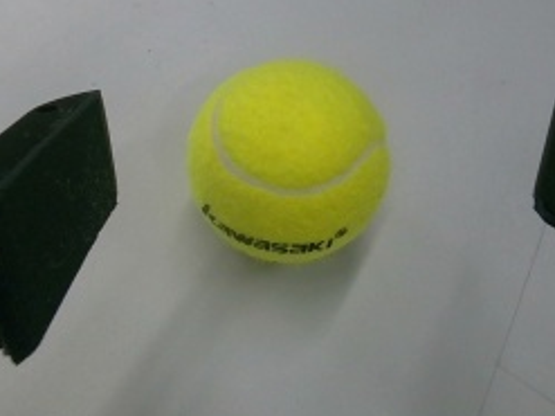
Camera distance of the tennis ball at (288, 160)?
About 13.2 cm from the camera.

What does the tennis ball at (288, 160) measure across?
Close to 6.0 cm.

